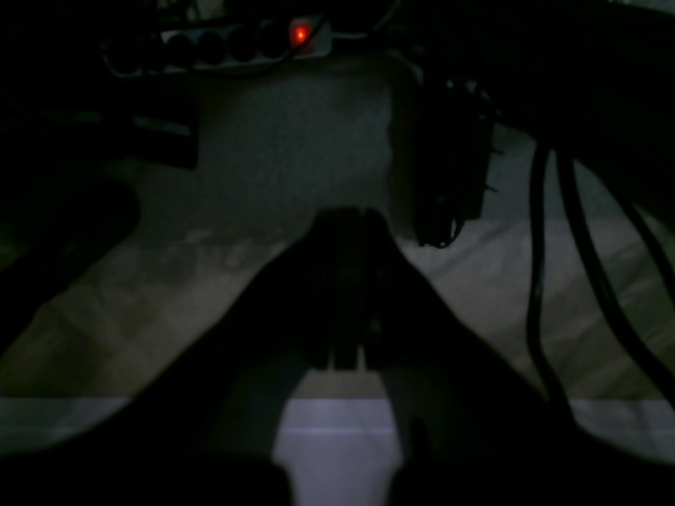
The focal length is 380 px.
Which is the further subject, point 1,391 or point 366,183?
point 1,391

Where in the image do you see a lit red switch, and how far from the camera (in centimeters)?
(302, 34), 47.6 centimeters

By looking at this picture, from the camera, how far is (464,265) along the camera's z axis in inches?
32.07

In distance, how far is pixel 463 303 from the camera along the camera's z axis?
87.4 cm

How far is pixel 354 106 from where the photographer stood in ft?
2.120

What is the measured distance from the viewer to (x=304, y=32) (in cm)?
47.4

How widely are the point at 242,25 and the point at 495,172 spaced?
47.0 cm

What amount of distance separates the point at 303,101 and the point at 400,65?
16.7 cm

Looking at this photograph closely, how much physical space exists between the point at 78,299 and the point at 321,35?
85.2cm

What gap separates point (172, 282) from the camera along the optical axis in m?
0.895

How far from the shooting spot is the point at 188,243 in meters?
0.830

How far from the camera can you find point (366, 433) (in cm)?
102.0

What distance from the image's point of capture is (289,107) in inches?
25.75

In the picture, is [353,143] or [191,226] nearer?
[353,143]

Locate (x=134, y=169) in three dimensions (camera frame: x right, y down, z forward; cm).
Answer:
(-38.4, -15.9, 72.6)

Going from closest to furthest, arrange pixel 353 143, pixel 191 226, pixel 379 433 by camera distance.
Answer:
pixel 353 143 → pixel 191 226 → pixel 379 433

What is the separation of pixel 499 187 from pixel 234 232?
53.5cm

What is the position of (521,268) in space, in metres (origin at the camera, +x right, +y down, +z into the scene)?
(0.393, 0.034, 0.813)
